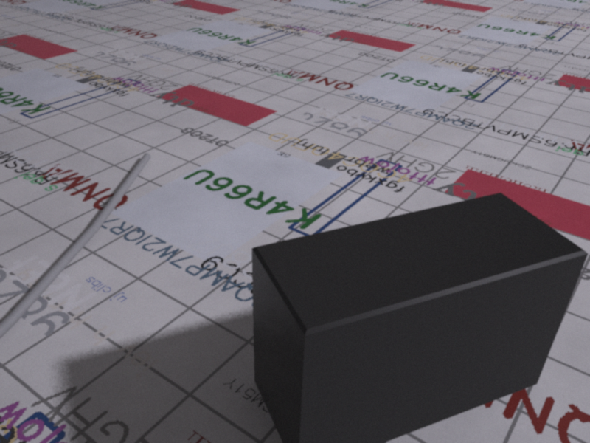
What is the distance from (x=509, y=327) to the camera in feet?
0.585

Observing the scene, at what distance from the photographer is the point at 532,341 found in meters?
0.189

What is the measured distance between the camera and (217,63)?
1.743ft

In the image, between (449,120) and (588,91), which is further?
(588,91)

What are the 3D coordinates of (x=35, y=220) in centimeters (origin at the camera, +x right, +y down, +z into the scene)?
(-13.9, -0.1, 29.4)

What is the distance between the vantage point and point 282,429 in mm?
180

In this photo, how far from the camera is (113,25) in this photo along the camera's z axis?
25.23 inches

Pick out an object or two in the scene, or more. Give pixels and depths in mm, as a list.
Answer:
- block (406, 318): 154 mm

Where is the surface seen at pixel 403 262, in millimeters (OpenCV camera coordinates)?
(33, 12, 166)

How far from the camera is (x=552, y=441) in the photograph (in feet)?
0.617

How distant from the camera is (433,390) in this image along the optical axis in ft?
0.590

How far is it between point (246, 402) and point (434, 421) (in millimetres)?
66

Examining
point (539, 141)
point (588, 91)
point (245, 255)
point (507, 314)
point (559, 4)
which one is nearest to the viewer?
point (507, 314)

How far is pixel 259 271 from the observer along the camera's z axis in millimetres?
169

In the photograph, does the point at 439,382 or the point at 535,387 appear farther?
the point at 535,387

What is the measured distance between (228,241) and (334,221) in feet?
0.195

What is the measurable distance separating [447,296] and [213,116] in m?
0.302

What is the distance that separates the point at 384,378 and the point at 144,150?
0.257 m
